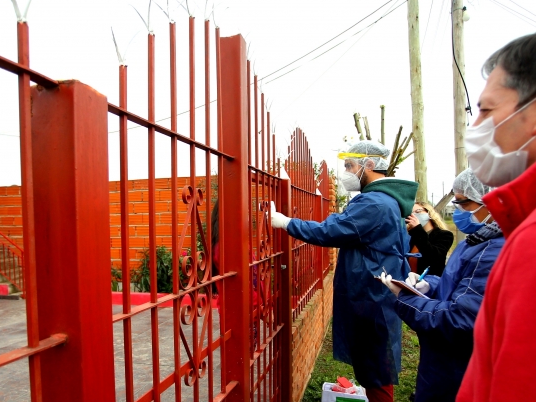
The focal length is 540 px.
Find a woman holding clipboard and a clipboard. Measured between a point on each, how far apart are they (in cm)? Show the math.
Woman holding clipboard: pixel (447, 328), depth ~ 191.7 cm
Clipboard: pixel (406, 287), depth ~ 214.9 cm
Difference across the image ~ 14.8 cm
Depth difference = 214.9 - 191.7 = 23.2 cm
Total distance = sqrt(difference across the image**2 + depth difference**2) = sqrt(14.8**2 + 23.2**2) = 27.5 cm
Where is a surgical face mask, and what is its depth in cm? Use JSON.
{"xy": [492, 153], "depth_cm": 128.9}
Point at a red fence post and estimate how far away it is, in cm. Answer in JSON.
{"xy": [238, 238], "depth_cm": 207.9}
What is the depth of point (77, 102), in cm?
118.7
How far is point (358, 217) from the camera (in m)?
2.764
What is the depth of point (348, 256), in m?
2.907
